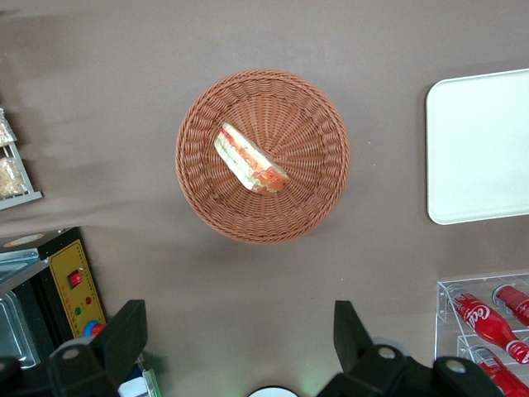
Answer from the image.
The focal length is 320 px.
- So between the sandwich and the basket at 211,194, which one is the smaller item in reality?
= sandwich
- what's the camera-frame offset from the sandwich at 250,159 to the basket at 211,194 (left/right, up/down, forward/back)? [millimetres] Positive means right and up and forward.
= [-76, -51, 100]
